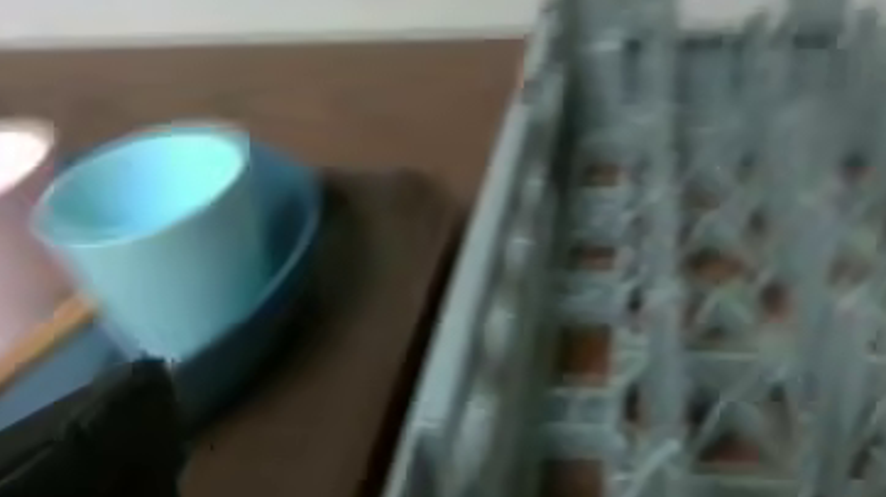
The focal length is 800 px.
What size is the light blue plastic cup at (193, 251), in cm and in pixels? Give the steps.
True size ~ 9.0 cm
Opposite edges: (110, 143), (241, 314)
Size in pixels = sqrt((241 - 110)**2 + (314 - 143)**2) = 215 px
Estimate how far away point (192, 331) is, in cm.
29.6
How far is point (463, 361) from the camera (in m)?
0.20
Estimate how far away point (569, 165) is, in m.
0.42
